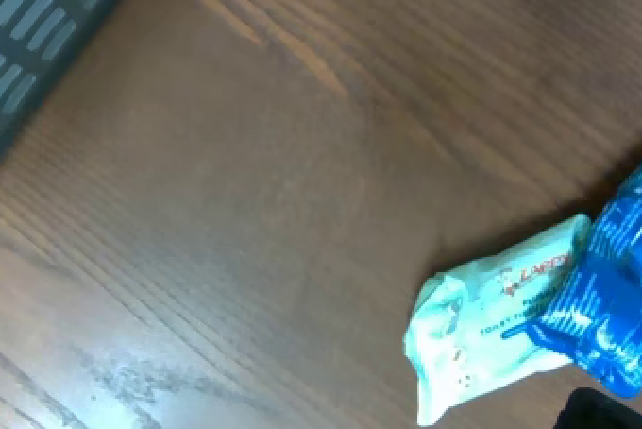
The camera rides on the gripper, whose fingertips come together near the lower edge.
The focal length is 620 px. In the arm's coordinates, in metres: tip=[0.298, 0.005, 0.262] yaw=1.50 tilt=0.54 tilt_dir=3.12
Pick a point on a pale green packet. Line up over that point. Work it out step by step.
Pale green packet: pixel (471, 348)
Spot straight below the gripper: (269, 301)
Error right in the picture: about 0.108 m
Error up in the picture: about -0.021 m
Picture right, in the arm's axes = (cos(yaw), sin(yaw)) = (cos(1.50), sin(1.50)) = (0.071, 0.997)
Picture up, in the arm's axes = (-sin(yaw), cos(yaw)) = (-0.997, 0.071)
Move = error right * picture right + error up * picture up = 0.108 * (0.071, 0.997) + (-0.021) * (-0.997, 0.071) = (0.029, 0.106) m
Goal = tip + move = (0.298, 0.005) + (0.029, 0.106) = (0.327, 0.111) m
Distance to move = sqrt(0.029^2 + 0.106^2) = 0.110 m
Lined up to begin with (within 0.02 m)? 0.110 >= 0.02, so no
